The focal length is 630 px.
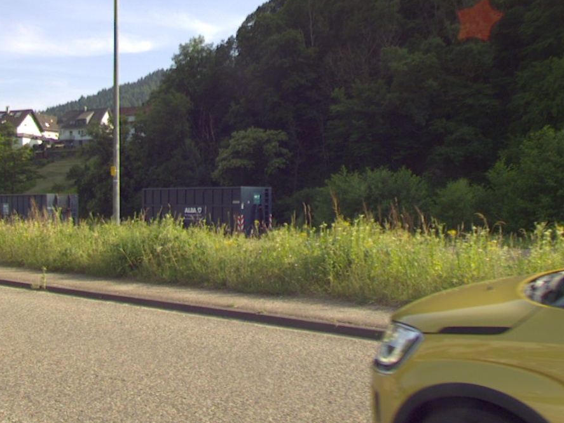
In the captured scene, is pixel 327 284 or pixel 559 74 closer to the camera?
pixel 327 284

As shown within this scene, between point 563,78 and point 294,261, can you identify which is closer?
point 294,261

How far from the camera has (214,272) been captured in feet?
31.3

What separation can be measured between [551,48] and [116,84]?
80.5m

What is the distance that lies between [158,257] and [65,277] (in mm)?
1736

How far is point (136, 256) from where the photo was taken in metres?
10.5

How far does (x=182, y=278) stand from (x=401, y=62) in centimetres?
7476

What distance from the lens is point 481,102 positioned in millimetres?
78661

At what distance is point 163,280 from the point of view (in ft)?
32.2

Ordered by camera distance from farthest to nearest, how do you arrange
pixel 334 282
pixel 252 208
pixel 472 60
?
pixel 472 60, pixel 252 208, pixel 334 282

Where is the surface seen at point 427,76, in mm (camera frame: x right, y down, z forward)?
(17326, -15923, 79286)

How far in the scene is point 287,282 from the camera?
871 centimetres

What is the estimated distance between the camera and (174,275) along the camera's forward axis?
9888 mm

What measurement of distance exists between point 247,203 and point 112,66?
1756 cm

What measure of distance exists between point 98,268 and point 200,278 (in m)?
2.39

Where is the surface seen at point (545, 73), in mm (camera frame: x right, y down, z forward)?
(29581, -15342, 76451)

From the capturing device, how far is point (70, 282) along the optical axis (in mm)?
9772

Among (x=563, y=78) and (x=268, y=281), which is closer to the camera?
(x=268, y=281)

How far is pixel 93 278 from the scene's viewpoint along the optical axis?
407 inches

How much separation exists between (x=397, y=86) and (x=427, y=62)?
471 cm

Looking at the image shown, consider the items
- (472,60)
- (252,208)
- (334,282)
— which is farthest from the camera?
(472,60)

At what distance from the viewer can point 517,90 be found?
8175 centimetres

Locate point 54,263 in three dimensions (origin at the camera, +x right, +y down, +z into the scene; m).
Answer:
(-4.21, 0.94, 11.33)
